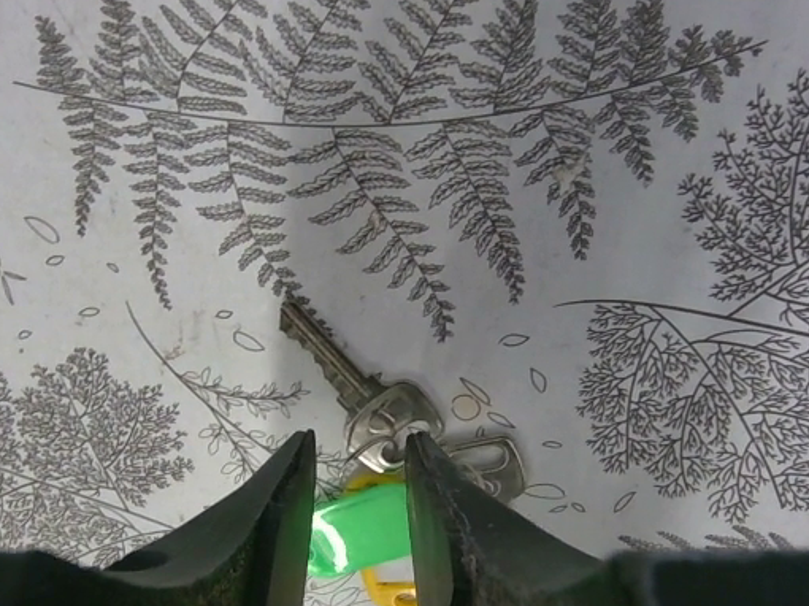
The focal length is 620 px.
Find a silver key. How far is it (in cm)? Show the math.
Pixel: (381, 408)
Edges: (294, 300), (397, 437)
Apparent size = √((397 − 294)² + (437 − 300)²) = 171 px
Actual size ≈ 4.5 cm
Distance from the camera = focal length × actual size ÷ apparent size = 620 × 4.5 ÷ 171 = 16.3 cm
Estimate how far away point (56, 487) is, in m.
0.18
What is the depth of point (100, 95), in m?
0.14
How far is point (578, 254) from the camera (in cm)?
14.3
